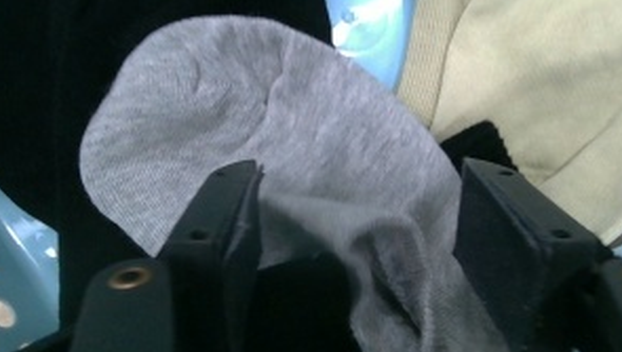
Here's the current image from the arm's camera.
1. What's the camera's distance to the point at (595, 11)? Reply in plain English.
The estimated depth of the point at (595, 11) from the camera is 5.9 inches.
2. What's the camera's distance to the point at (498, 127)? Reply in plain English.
The estimated depth of the point at (498, 127) from the camera is 6.1 inches.
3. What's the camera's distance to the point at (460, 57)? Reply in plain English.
The estimated depth of the point at (460, 57) from the camera is 6.0 inches.
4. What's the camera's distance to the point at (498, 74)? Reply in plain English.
The estimated depth of the point at (498, 74) from the camera is 6.1 inches.
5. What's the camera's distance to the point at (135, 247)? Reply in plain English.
The estimated depth of the point at (135, 247) from the camera is 4.7 inches.
